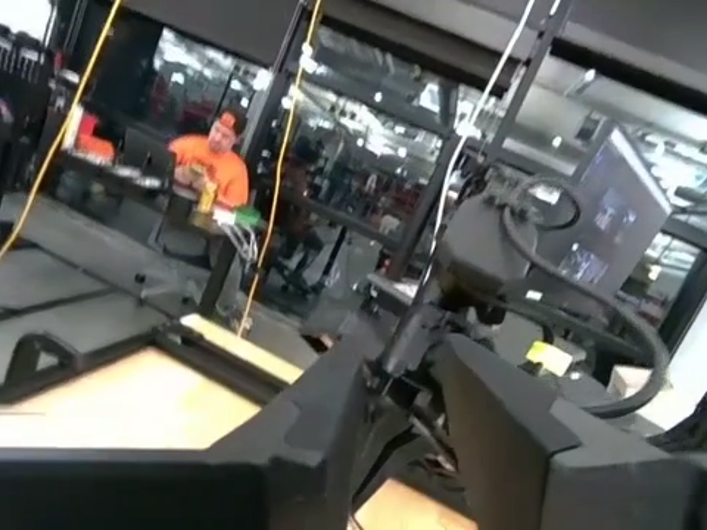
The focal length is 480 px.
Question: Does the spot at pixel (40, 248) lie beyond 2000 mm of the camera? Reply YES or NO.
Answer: YES

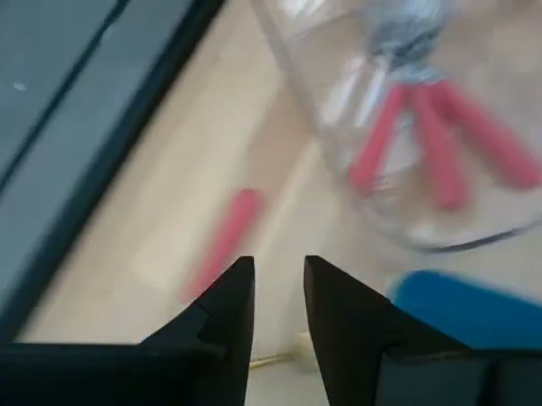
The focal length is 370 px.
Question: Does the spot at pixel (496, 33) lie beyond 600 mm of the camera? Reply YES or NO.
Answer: NO

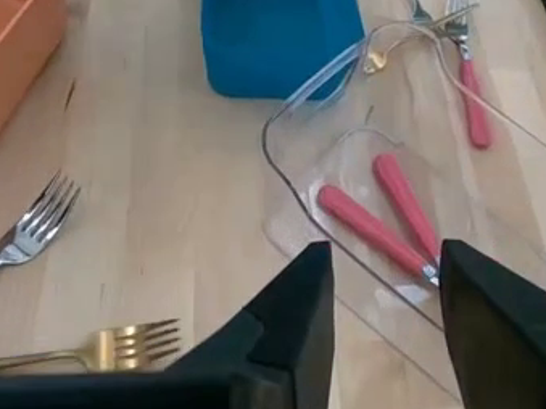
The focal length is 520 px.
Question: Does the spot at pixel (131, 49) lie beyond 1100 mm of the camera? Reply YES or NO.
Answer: NO

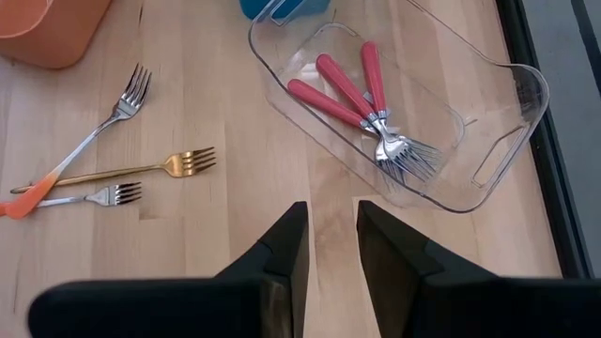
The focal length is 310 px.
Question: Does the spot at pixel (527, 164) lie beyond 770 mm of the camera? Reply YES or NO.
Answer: NO

